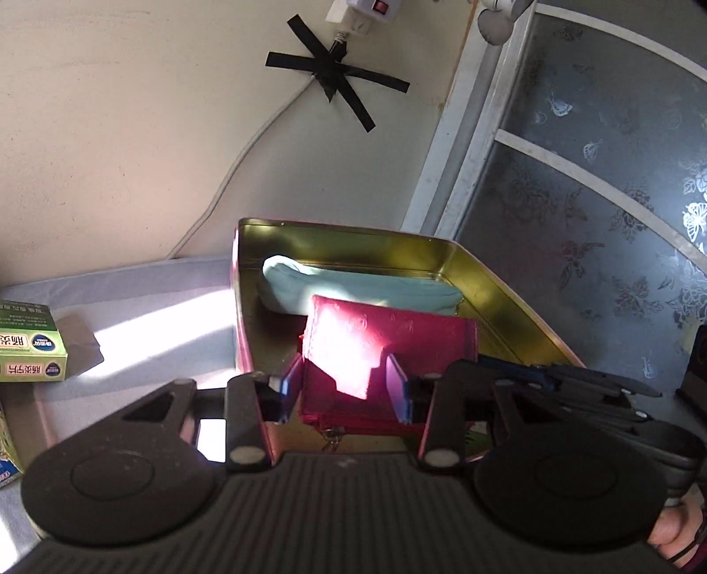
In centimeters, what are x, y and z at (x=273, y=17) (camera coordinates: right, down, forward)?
(-7.9, -29.7, 27.1)

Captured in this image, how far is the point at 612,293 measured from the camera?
15.28 inches

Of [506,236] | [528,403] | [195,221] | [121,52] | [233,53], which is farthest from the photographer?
[506,236]

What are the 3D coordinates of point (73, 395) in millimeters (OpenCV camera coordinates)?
(-204, 84, 175)

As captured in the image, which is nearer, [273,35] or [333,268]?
[273,35]

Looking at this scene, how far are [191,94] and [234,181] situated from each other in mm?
125

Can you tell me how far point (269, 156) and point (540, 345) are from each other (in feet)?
1.29

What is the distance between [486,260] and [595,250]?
0.21 meters

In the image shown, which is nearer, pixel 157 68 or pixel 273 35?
pixel 157 68

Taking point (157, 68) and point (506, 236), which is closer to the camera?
point (157, 68)

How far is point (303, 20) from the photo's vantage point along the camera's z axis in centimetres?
29.2

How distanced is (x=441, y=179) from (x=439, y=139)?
0.07 metres

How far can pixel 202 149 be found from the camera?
12.80 inches

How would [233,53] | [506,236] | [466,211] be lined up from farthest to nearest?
[466,211] → [506,236] → [233,53]

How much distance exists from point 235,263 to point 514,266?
1.541 feet

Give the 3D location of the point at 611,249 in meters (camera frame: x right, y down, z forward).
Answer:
(0.410, -0.054, 0.381)

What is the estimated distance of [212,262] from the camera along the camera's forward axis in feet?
1.29

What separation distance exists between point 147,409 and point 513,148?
59.9 centimetres

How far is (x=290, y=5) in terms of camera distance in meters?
0.27

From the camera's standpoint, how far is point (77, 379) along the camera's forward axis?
0.617ft

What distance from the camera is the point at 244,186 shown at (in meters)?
0.39

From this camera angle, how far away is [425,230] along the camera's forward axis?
0.62 metres

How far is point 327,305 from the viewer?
15.9 cm
